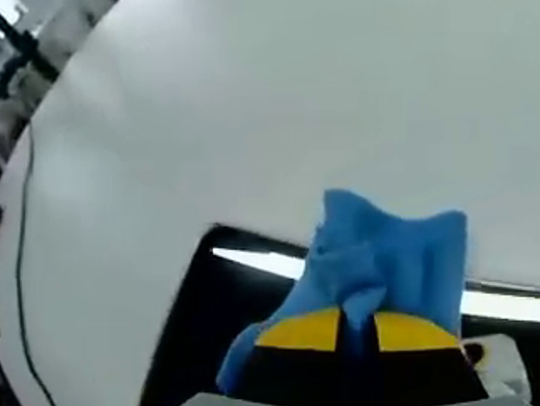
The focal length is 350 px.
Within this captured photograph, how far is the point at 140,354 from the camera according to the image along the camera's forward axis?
7.54 inches

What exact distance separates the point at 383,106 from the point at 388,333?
0.428ft

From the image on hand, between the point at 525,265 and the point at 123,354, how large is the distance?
224 millimetres

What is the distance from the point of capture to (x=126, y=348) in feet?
0.65

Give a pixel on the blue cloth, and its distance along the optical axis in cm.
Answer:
[384,265], 11.4 cm

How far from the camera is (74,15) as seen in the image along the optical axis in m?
3.53

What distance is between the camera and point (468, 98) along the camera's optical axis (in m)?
0.16

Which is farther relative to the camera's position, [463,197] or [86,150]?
[86,150]

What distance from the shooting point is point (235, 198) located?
0.20 metres

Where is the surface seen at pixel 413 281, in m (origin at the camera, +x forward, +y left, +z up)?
(0.111, -0.047, -0.028)

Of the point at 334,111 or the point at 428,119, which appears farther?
the point at 334,111

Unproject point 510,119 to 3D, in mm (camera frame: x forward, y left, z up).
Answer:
(140, -116, 38)

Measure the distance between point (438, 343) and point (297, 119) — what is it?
0.16 m

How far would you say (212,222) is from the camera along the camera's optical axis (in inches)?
8.11

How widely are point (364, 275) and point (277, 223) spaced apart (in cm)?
7.6

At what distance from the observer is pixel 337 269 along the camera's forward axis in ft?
0.38

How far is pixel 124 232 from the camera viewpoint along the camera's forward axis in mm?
244

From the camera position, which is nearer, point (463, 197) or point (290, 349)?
point (290, 349)
